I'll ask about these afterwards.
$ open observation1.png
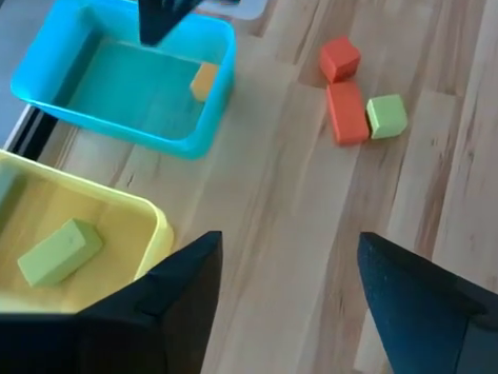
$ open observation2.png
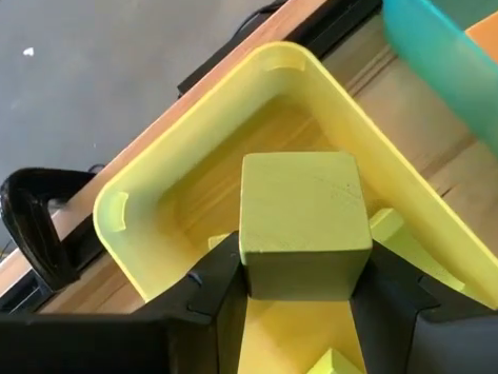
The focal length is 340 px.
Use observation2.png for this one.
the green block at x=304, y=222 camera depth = 85 mm
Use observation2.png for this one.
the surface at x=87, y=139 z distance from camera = 1182 mm
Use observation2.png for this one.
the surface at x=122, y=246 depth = 166 mm
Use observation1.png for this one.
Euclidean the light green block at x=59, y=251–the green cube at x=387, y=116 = 319 mm
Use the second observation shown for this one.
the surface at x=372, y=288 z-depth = 77 mm
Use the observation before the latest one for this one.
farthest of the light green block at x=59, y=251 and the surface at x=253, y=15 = the surface at x=253, y=15
